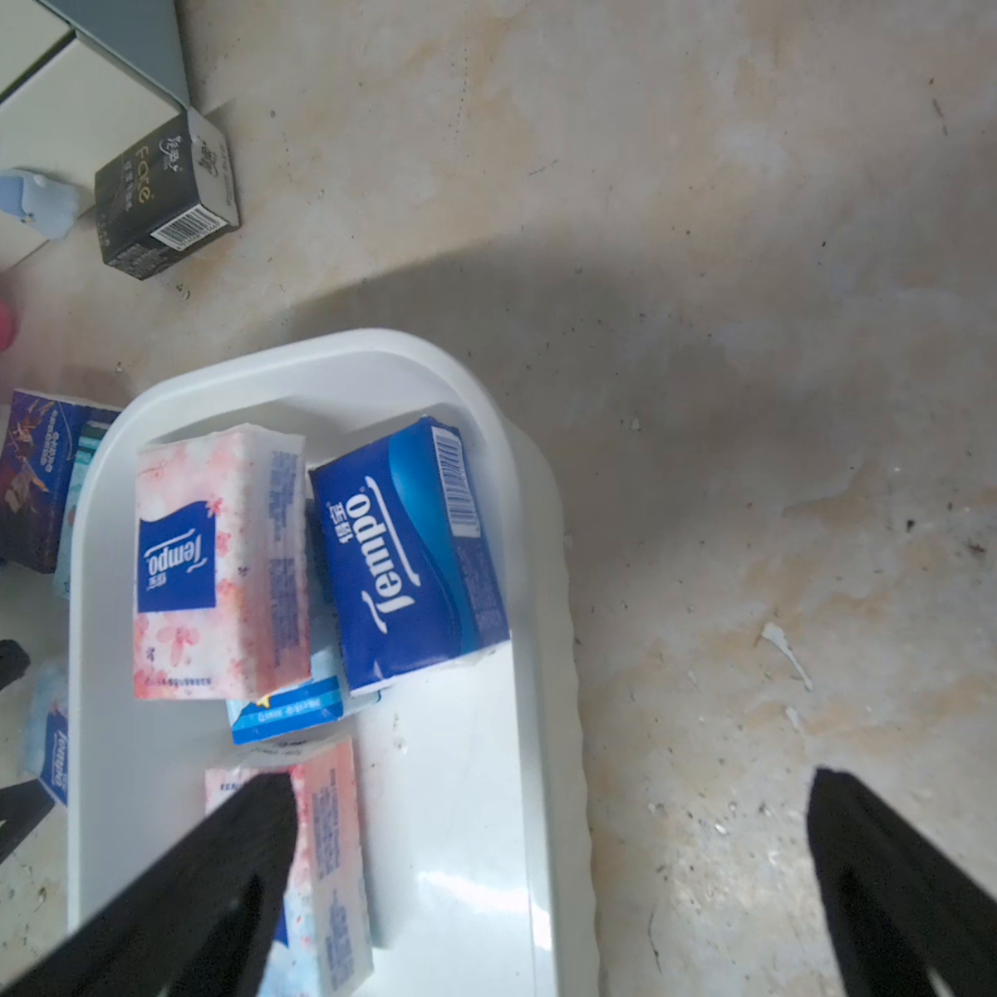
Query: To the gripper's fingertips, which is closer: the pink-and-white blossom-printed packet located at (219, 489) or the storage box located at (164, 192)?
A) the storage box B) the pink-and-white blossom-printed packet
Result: B
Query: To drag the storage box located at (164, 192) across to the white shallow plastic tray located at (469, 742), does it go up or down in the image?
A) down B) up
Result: A
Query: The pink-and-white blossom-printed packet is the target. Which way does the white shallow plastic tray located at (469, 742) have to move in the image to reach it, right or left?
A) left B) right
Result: A
